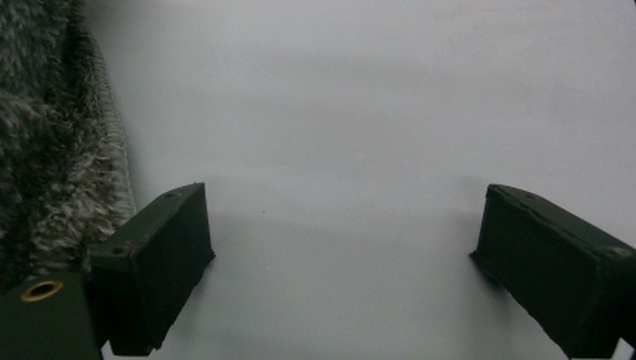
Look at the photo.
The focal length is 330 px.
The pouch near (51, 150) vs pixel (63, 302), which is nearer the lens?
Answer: Pixel (63, 302)
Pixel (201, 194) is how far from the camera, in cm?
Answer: 8.8 cm
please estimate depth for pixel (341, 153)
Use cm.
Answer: 12.1 cm
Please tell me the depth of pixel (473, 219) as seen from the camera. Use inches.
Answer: 4.4 in
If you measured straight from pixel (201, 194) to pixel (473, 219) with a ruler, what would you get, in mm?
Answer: 89 mm
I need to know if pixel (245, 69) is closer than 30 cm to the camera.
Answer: Yes
